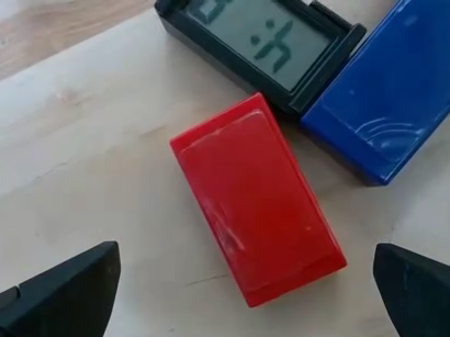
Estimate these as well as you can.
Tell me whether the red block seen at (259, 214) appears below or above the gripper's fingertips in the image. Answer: above
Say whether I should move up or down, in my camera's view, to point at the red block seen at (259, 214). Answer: up
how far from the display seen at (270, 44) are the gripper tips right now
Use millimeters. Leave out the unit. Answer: 70
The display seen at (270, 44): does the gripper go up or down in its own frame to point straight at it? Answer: up
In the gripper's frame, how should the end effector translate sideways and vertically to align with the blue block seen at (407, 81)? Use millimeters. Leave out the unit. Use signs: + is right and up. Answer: (49, 53)
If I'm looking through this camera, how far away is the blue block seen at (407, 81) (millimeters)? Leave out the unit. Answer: 105
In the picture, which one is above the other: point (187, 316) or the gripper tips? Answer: the gripper tips
